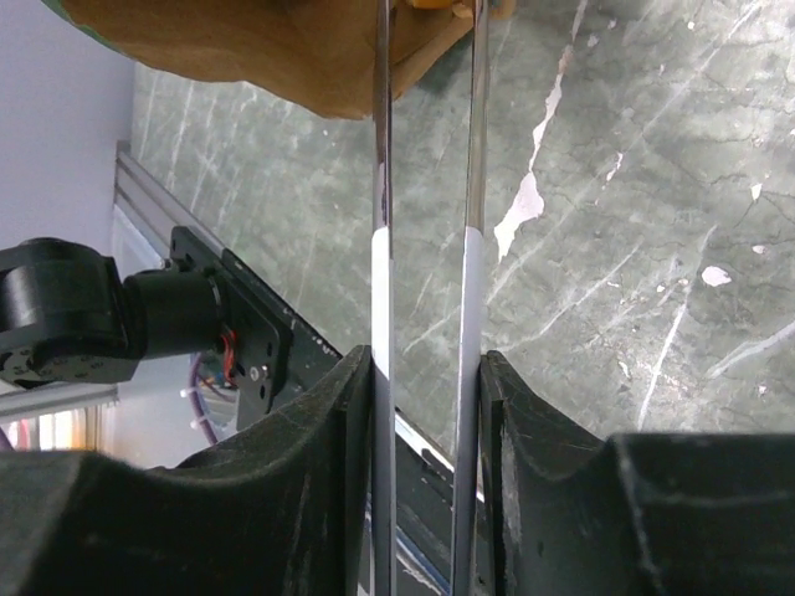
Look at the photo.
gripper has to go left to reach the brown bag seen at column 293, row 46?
Yes
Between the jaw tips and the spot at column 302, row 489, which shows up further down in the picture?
The spot at column 302, row 489
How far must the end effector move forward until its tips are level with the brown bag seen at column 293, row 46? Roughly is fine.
Approximately 6 in
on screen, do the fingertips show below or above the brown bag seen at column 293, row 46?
Below
